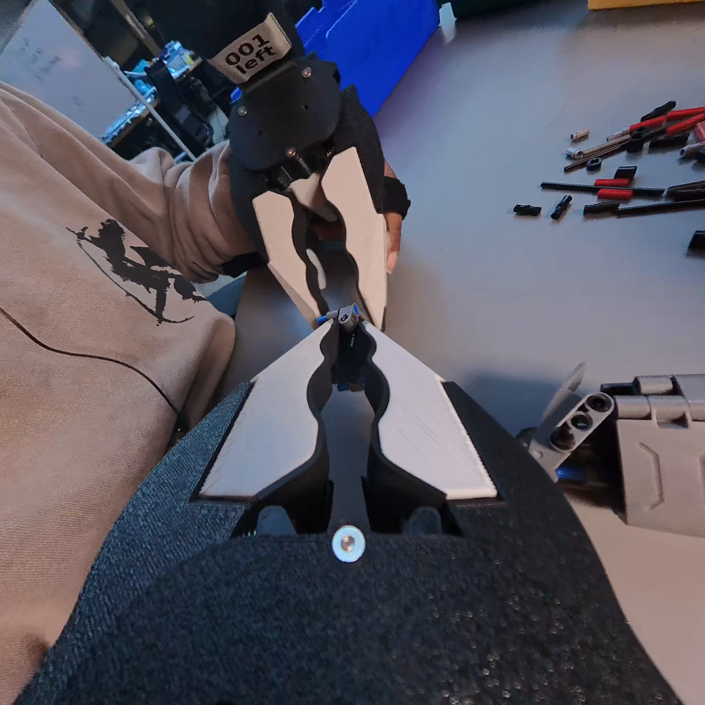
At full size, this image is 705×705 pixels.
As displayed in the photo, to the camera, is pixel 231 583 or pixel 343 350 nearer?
pixel 231 583

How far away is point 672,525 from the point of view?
85mm

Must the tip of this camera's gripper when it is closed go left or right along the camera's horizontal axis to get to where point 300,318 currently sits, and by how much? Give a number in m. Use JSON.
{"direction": "left", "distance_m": 0.047}

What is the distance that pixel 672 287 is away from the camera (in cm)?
13.7

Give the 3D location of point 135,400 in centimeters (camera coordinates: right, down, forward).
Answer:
(-14.3, 3.2, 19.5)

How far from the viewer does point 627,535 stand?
10.5 cm

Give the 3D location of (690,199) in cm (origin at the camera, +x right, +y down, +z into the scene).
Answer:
(17.2, -7.8, 15.1)

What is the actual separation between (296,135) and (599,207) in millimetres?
179

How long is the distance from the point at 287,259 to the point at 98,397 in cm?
14.3

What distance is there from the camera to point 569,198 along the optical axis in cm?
18.3

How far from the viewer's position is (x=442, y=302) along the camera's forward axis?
196 mm

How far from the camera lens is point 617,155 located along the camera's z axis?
18.8 centimetres

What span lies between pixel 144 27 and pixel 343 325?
6867 mm

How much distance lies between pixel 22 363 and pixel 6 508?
7.2 cm

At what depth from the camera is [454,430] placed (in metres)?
0.079

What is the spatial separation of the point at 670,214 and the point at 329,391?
199 millimetres

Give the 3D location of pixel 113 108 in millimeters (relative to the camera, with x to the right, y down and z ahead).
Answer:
(-1743, -1780, 2155)

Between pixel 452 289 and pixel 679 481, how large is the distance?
141mm

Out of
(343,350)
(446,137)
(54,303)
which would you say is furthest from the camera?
(446,137)

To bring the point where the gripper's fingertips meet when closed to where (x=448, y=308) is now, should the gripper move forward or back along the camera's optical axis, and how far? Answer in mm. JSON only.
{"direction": "forward", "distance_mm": 40}

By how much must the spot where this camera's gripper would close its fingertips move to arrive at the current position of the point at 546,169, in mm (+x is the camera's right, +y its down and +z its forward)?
(138, -116, 58)

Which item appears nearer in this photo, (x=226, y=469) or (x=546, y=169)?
(x=226, y=469)

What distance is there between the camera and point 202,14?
0.122 m

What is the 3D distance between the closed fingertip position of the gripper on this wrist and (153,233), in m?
0.299

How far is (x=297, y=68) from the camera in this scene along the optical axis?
16.8 cm

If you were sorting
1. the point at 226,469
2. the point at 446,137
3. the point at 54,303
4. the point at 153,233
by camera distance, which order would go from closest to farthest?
1. the point at 226,469
2. the point at 54,303
3. the point at 446,137
4. the point at 153,233
